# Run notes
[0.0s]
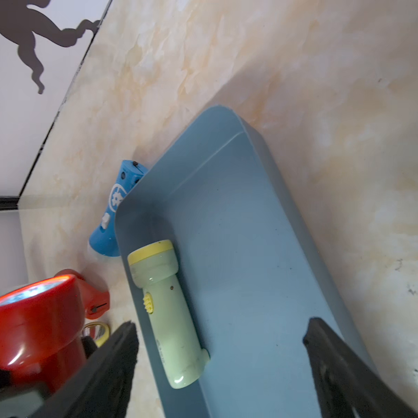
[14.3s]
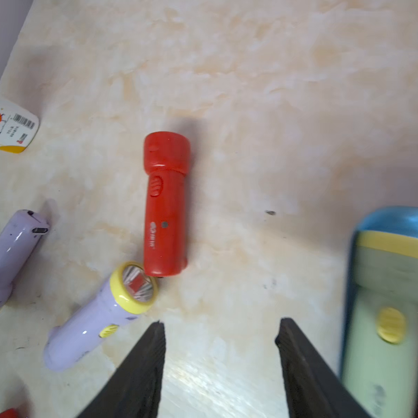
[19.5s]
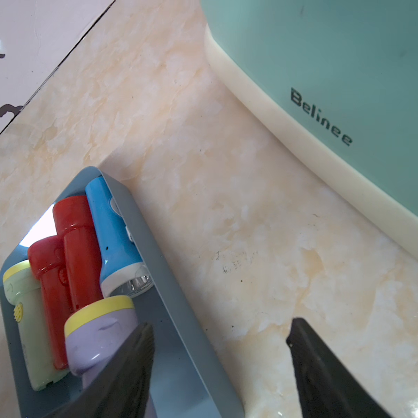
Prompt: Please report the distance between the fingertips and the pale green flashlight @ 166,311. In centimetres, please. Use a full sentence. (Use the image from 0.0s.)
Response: The pale green flashlight @ 166,311 sits 14.6 centimetres from the gripper's fingertips.

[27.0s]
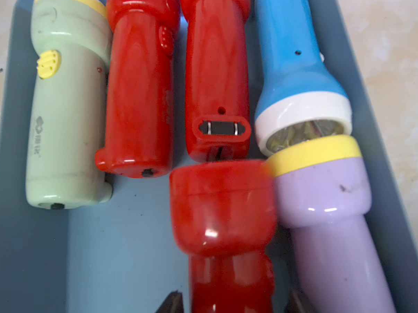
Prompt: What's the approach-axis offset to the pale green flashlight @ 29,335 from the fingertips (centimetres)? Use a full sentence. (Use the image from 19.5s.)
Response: The approach depth from the fingertips to the pale green flashlight @ 29,335 is about 9.3 centimetres.

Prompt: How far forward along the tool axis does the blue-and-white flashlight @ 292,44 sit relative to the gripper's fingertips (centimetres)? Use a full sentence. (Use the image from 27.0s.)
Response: The along-axis distance from the fingertips to the blue-and-white flashlight @ 292,44 works out to 7.2 centimetres.

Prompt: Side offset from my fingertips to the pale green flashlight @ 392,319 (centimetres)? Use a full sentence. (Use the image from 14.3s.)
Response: Lining my fingers up with the pale green flashlight @ 392,319 takes a sideways move of 9.7 centimetres right.

